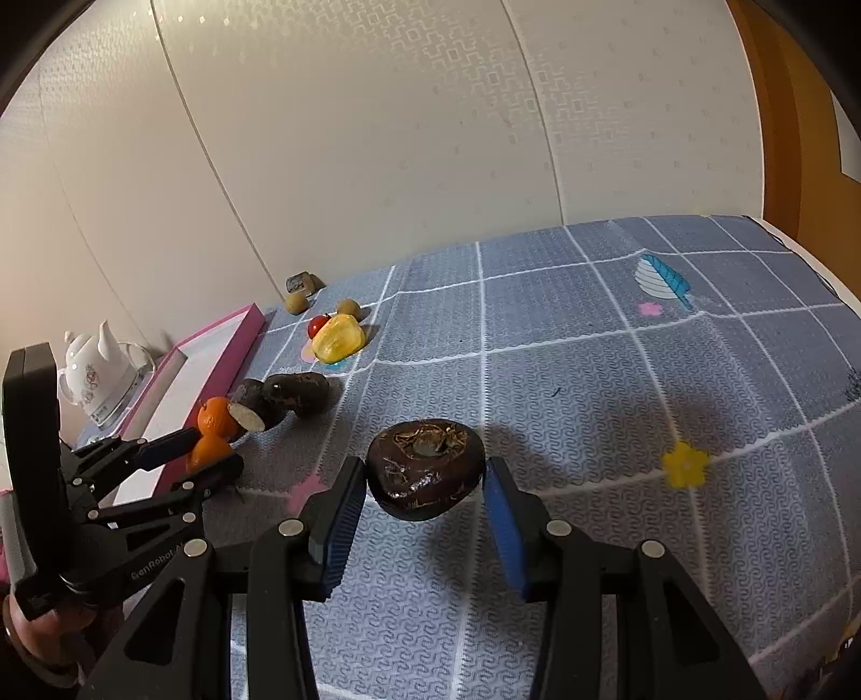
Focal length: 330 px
1. If a depth image from this camera shows near things brighter, would the dark brown fruit near x=423, y=465 appear darker than the orange near x=210, y=448?
a. yes
b. no
b.
2. Would the orange near x=210, y=448 get closer to the centre if the camera's view shifted left?
a. no
b. yes
b.
3. The arm must reach the orange near x=210, y=448, starting from the dark brown fruit near x=423, y=465; which direction across the image is that, right or left?
a. left
b. right
a.
